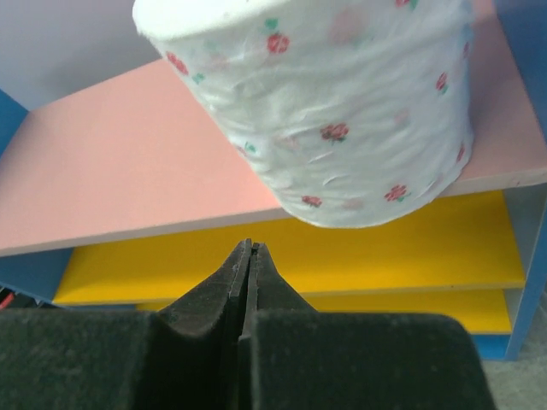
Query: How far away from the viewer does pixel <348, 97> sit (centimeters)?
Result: 11.5 cm
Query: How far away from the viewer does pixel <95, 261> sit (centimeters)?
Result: 45.1 cm
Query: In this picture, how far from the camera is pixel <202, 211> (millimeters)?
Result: 229 mm
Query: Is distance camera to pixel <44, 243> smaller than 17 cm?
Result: No
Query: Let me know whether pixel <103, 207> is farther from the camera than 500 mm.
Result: No
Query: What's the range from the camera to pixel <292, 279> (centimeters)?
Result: 32.5 cm
